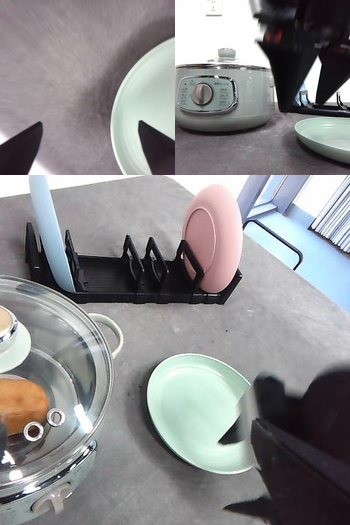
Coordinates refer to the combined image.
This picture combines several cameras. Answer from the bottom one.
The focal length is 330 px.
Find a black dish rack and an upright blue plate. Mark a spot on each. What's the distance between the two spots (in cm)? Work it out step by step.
Black dish rack: at (124, 285), depth ~ 66.2 cm
Upright blue plate: at (48, 225), depth ~ 45.0 cm
Gap across the image ~ 10.5 cm
Depth gap = 66.2 - 45.0 = 21.2 cm
Distance = sqrt(gap across the image**2 + depth gap**2) = sqrt(10.5**2 + 21.2**2) = 23.7 cm
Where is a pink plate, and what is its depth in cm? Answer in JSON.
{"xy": [215, 236], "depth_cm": 58.0}
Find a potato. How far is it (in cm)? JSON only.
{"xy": [1, 405], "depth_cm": 34.1}
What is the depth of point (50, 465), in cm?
28.3
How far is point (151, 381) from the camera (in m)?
0.51
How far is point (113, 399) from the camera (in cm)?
50.0
